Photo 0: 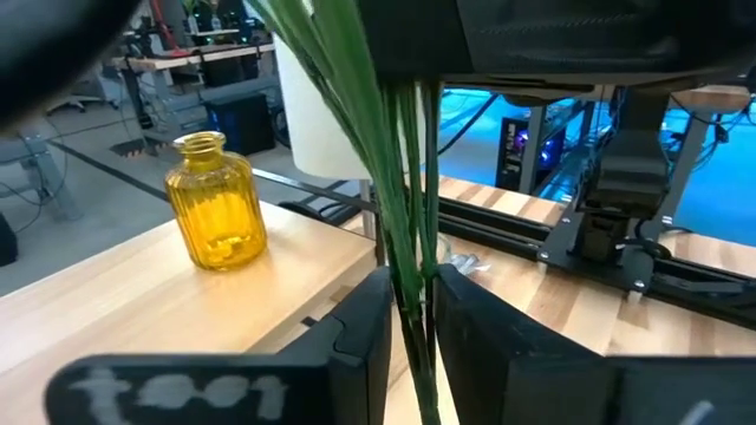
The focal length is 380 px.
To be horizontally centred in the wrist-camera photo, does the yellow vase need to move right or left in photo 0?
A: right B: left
A
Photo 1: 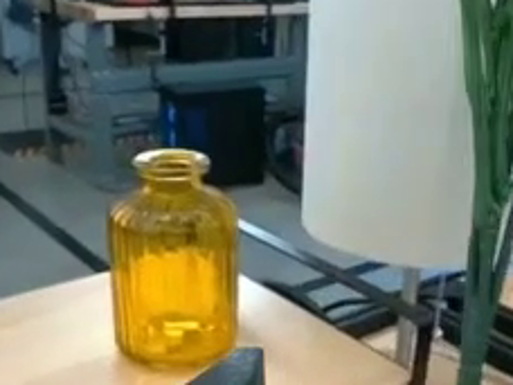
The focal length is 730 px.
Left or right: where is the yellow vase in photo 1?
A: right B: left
B
